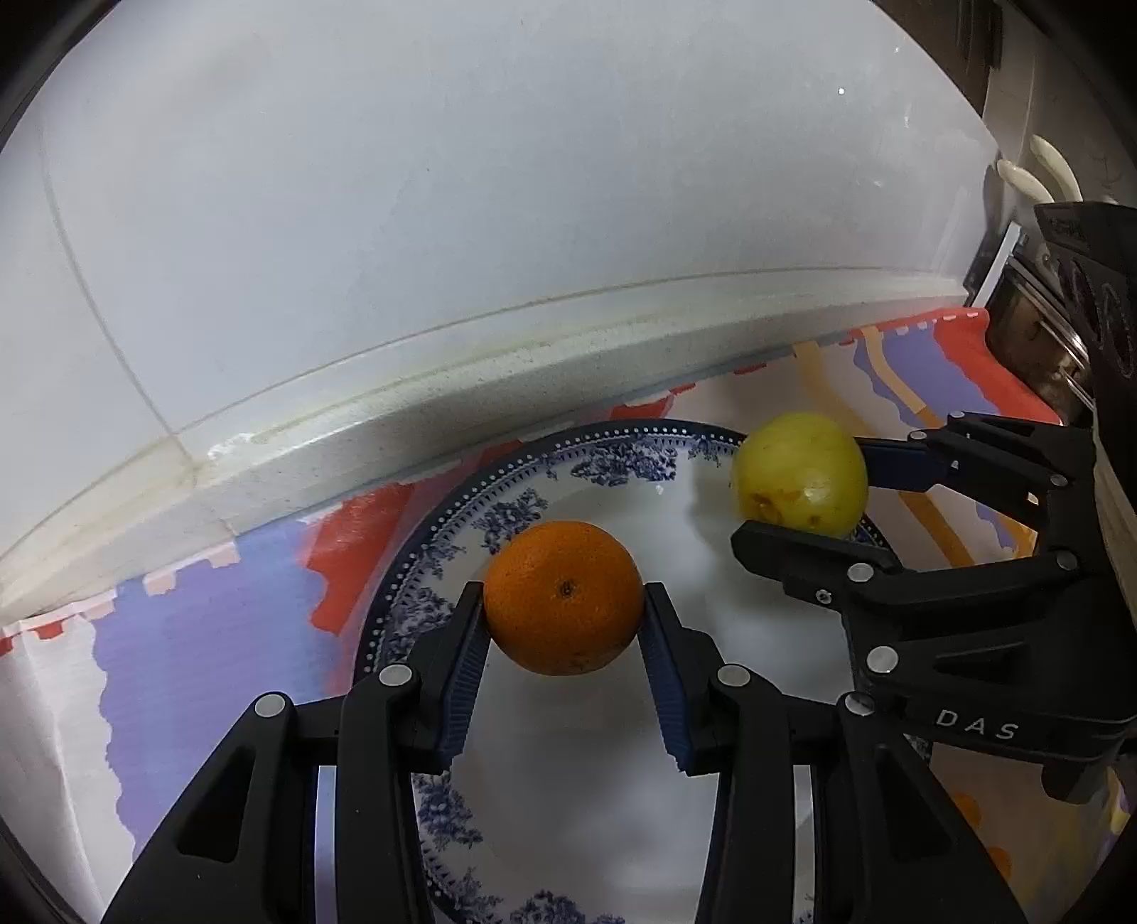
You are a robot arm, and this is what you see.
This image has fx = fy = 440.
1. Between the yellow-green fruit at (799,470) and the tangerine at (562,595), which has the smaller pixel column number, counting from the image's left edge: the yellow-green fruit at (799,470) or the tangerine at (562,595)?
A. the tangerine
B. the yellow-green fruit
A
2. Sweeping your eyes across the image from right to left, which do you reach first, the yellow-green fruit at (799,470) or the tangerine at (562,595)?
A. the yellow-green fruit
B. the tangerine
A
